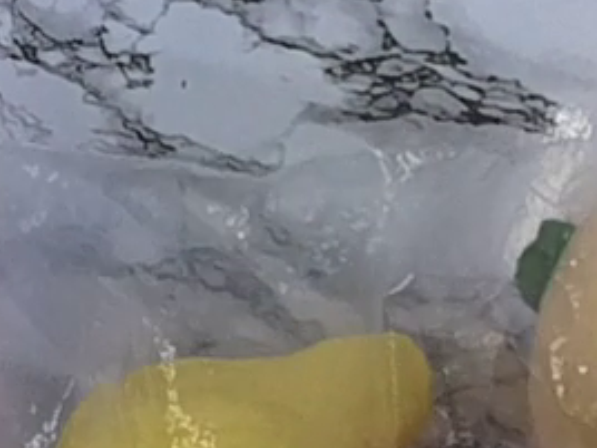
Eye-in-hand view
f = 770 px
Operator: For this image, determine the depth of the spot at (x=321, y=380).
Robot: 0.158 m
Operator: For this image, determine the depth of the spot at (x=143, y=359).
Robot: 0.210 m
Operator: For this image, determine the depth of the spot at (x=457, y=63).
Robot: 0.210 m
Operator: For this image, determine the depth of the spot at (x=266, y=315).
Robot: 0.207 m
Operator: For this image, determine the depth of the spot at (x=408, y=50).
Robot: 0.213 m
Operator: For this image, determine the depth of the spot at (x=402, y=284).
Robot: 0.201 m
